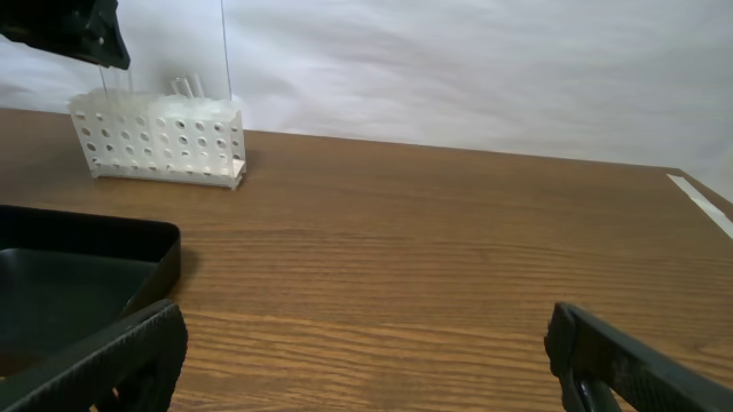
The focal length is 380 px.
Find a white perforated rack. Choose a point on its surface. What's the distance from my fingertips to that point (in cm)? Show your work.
Where the fingertips would meet: pixel (365, 324), depth ~ 9.9 cm
White perforated rack: pixel (158, 137), depth ~ 43.2 cm
Ahead = object depth - fingertip depth = 43.2 - 9.9 = 33.3 cm
Right of the fingertips ~ -23.9 cm
Down from the fingertips ~ -11.4 cm
Distance = sqrt(ahead**2 + right**2 + down**2) = sqrt(33.3**2 + (-23.9)**2 + (-11.4)**2) = 42.5 cm
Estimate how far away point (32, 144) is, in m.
0.52
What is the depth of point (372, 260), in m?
0.38
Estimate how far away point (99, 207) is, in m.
0.41
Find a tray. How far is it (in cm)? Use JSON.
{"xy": [89, 264], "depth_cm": 33.4}
